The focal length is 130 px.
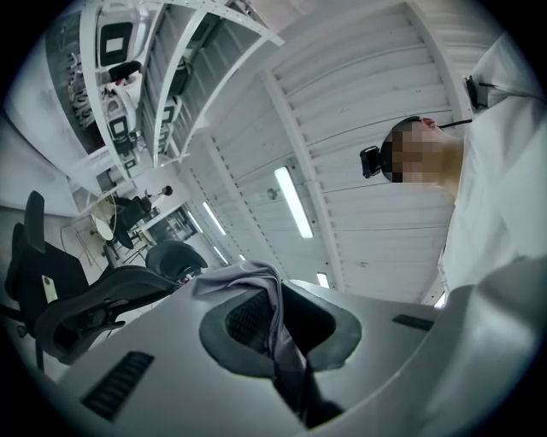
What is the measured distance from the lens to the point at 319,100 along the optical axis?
120.8 cm

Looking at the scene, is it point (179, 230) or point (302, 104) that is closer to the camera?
point (302, 104)

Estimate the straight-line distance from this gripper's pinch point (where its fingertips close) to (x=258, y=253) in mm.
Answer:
4454

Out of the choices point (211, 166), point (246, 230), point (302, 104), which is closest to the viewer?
point (302, 104)

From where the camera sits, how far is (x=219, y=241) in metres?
5.643

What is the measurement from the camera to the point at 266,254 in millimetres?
4103

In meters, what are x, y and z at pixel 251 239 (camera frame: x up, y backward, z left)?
(-0.711, -4.090, 0.753)

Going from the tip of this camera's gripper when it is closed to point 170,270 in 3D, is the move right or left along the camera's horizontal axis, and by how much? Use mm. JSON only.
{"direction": "left", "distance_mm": 358}

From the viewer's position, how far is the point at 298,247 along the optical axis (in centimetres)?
305.8

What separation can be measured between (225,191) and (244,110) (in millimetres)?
2154

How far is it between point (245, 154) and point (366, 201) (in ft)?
7.392

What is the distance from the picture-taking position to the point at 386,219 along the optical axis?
60.08 inches

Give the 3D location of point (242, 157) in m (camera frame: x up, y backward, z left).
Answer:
(1.228, -2.454, 0.668)

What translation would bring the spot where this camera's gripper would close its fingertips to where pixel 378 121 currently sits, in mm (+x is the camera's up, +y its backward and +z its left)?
(1116, -889, -1131)

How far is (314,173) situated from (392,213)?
125.4cm

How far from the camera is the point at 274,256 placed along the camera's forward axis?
3.991 m

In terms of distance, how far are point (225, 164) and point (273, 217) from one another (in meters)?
1.722

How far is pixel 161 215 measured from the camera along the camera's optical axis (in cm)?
416.9

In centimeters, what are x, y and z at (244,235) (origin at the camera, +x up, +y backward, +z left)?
(-59.3, -422.1, 103.7)

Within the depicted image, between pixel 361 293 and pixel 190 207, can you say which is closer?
pixel 361 293

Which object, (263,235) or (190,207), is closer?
(263,235)

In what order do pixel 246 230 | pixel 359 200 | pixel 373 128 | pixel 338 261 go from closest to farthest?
1. pixel 373 128
2. pixel 359 200
3. pixel 338 261
4. pixel 246 230

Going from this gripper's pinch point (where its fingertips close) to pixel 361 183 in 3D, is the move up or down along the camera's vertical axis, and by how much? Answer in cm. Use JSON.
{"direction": "up", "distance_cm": 51.4}

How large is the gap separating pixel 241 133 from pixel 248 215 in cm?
195.1

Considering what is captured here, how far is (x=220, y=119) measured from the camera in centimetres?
213.3

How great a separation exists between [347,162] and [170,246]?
188.7 centimetres

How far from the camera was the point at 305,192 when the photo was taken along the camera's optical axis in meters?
2.103
